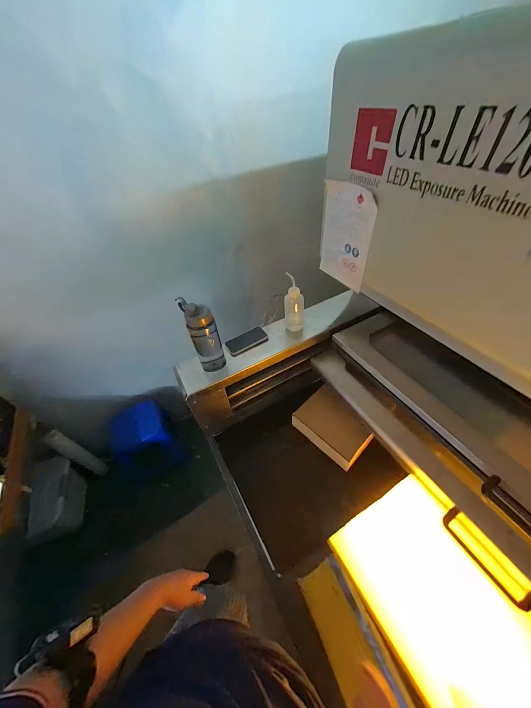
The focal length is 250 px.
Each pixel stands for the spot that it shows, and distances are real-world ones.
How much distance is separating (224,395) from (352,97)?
900mm

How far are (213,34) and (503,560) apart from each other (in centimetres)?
179.4

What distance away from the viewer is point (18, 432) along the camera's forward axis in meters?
1.141

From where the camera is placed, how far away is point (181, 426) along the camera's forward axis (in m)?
1.584

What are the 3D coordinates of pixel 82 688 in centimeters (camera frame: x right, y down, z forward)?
(-23.4, 42.7, 32.4)

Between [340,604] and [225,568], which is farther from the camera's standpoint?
[225,568]

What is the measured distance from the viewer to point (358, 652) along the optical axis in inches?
23.98

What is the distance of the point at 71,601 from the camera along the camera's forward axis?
1104 mm

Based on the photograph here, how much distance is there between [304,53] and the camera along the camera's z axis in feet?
3.287

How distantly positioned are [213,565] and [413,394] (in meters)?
1.132

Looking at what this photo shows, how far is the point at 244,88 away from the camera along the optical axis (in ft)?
3.412

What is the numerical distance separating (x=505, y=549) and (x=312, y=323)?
923 mm

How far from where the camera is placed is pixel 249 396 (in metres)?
1.024

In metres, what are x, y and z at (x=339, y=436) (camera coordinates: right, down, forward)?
(0.273, 0.305, 0.937)

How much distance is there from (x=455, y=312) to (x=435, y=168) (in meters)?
0.344

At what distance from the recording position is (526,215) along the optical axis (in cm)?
42.0

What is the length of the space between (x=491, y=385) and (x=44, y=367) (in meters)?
1.938

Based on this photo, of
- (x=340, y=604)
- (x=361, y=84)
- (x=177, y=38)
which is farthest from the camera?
(x=177, y=38)

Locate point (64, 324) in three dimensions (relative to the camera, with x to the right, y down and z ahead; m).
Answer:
(-1.042, -0.153, 1.312)

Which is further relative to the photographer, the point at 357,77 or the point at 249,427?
the point at 249,427

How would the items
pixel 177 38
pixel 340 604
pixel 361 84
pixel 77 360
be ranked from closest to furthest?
pixel 361 84, pixel 340 604, pixel 177 38, pixel 77 360

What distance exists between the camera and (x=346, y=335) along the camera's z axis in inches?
39.26
